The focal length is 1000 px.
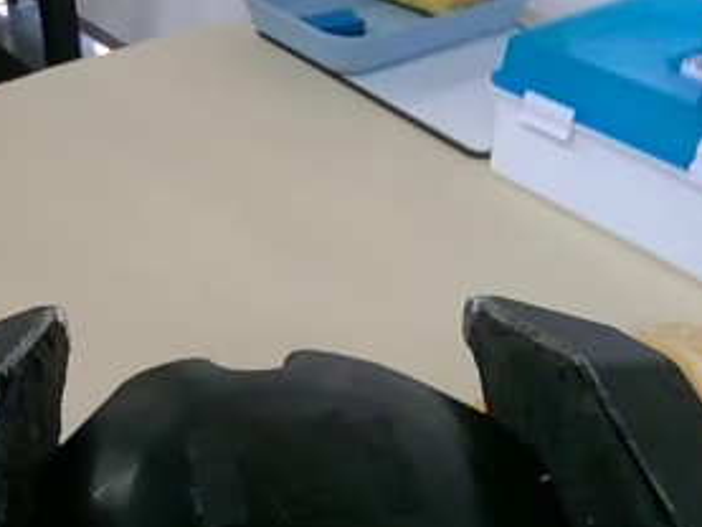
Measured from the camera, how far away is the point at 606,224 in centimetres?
67.9

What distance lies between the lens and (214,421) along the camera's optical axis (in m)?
0.077

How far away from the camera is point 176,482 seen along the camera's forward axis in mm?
72

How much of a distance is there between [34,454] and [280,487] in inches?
0.88

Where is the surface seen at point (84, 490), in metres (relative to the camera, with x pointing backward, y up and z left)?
(-0.075, -0.018, 0.021)

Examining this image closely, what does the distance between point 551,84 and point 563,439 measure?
2.029 feet

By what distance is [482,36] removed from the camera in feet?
3.048

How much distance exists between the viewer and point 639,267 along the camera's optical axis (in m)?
0.653

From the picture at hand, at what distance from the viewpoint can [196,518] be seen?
70 mm

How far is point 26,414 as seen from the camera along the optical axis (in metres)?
0.079

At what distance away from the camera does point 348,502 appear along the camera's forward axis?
2.87 inches

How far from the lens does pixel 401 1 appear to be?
0.961 m

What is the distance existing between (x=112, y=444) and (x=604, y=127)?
0.612 meters

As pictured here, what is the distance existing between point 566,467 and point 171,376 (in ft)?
0.107

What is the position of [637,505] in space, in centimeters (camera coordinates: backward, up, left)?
(-6.9, -1.6, -1.8)

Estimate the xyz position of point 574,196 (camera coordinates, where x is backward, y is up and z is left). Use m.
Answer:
(-0.690, 0.044, -0.142)

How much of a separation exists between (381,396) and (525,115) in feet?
2.054
